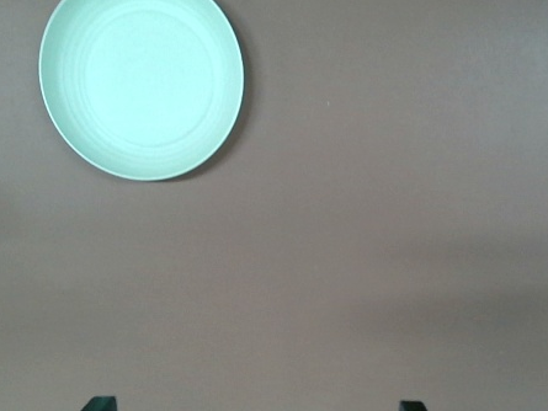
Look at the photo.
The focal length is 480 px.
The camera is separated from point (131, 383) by 61.5 centimeters.
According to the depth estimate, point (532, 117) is 54.4 centimeters from the camera.
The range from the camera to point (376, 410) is 59.9 centimeters.
